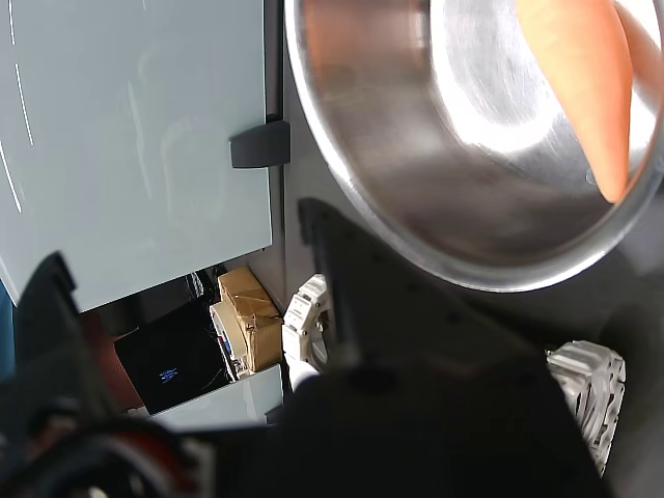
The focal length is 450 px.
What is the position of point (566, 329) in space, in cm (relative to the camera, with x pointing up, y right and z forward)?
(-5.1, 16.1, 25.3)

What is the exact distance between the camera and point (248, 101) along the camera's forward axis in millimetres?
480

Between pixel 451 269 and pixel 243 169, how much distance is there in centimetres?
38.2

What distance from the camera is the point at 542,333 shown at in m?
0.273

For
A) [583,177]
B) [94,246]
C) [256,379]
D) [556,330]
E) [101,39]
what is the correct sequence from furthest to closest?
[256,379] → [94,246] → [101,39] → [556,330] → [583,177]

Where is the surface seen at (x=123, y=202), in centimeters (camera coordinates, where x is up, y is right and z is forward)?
(5.5, -22.3, 46.4)

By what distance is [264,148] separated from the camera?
493mm

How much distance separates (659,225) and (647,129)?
5.2cm

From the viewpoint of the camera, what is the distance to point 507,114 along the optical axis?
0.779 feet

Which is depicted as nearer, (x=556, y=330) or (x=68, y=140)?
(x=556, y=330)

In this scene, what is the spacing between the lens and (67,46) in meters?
0.335

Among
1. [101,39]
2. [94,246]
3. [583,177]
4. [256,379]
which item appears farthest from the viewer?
[256,379]

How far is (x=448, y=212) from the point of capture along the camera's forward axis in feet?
0.764

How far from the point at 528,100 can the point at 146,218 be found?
1.388 feet

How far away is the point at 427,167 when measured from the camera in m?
0.256

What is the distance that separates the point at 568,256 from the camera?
13.6 centimetres

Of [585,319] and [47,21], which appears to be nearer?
[585,319]

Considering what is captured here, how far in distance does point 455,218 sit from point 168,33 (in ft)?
1.133

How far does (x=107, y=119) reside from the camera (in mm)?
403

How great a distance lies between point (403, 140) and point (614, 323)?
174mm

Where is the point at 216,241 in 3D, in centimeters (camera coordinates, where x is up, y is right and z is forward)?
(1.4, -13.4, 56.3)

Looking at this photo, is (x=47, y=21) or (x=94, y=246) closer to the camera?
(x=47, y=21)

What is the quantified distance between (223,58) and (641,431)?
51.0 cm
